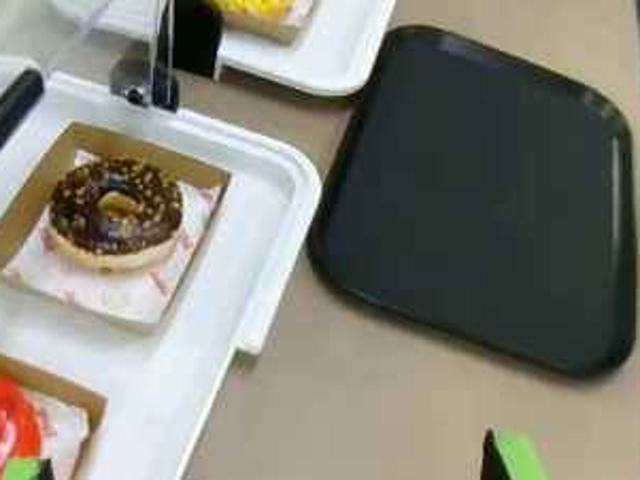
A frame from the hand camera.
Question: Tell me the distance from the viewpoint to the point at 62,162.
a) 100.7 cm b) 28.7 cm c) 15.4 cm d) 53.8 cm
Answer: d

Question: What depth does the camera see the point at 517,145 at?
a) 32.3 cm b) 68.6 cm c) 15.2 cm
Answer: b

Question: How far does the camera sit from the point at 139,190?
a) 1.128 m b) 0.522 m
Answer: b

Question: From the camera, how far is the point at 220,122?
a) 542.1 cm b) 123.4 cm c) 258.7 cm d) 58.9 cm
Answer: d

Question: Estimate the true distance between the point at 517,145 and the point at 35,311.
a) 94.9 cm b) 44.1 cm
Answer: b

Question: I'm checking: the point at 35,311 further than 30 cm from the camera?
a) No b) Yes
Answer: b

